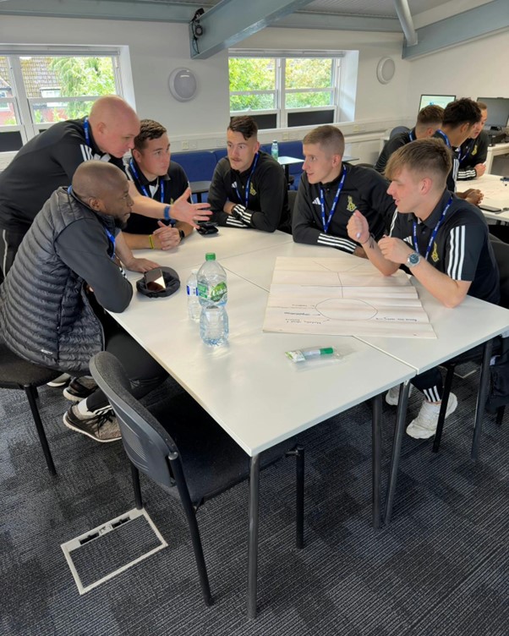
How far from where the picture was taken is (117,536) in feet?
5.61

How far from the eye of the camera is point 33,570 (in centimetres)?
158

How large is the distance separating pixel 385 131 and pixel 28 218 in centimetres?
728

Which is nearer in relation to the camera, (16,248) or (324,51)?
(16,248)

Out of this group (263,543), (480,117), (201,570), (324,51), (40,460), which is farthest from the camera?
(324,51)

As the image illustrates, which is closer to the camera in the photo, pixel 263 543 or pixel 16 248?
pixel 263 543

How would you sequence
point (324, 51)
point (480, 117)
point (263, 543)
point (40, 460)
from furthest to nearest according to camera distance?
point (324, 51) > point (480, 117) > point (40, 460) > point (263, 543)

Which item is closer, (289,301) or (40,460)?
(289,301)

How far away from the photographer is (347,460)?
2.04 m

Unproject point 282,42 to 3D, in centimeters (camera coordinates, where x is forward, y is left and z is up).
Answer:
(626, -40, 389)

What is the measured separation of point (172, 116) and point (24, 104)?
1.68 m

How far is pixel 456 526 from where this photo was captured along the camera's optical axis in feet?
5.59

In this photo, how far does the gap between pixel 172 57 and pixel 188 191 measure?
12.5 feet

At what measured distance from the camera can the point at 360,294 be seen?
5.89 ft

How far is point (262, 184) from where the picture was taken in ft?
9.17

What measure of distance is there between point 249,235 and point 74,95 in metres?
3.81

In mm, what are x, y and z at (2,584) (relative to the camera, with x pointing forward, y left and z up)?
(1541, 879, -929)

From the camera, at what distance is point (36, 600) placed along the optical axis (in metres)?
1.49

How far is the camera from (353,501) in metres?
1.82

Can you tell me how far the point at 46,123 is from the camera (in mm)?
5105

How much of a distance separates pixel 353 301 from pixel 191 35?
5076 mm

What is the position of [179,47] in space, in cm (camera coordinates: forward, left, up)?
(538, 91, 329)

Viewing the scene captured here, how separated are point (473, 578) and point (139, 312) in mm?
1528
